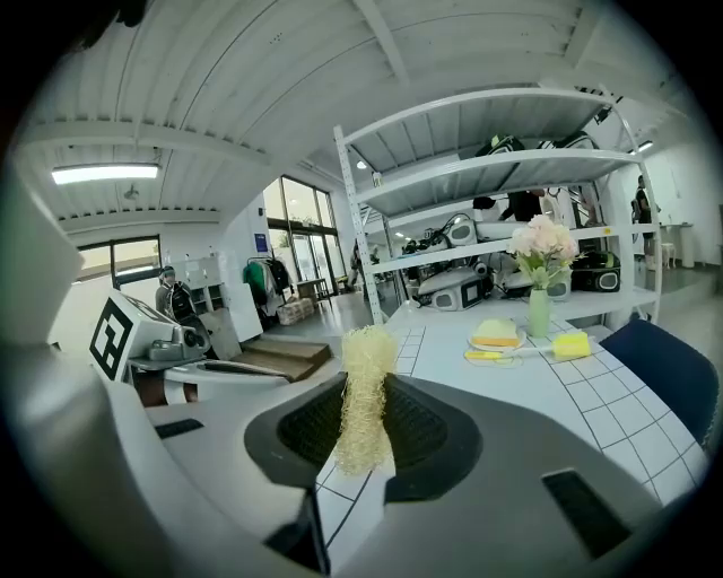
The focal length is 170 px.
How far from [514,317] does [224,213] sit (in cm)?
430.8

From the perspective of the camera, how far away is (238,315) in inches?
100.33

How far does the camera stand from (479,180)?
831 mm

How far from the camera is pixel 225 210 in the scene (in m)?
2.51

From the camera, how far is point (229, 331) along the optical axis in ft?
8.01

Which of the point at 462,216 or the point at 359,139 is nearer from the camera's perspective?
the point at 359,139

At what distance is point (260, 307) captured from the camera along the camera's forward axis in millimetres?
3157

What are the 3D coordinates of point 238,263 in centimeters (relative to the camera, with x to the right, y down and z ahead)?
(-256.8, -57.7, 297.7)

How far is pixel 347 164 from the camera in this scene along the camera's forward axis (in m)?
0.89

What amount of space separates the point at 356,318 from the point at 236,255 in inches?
108.15

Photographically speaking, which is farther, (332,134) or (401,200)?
(332,134)

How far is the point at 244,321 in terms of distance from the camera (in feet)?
8.60

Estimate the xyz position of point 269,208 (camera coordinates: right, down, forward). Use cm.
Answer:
(-250.8, -218.6, 385.0)

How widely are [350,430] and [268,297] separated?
146.47 inches

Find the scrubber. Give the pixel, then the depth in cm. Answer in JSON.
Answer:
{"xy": [365, 388], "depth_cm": 9.4}

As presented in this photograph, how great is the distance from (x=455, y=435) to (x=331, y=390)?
0.211ft

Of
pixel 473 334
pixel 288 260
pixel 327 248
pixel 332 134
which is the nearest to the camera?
pixel 473 334

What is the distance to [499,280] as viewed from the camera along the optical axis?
101.3 cm
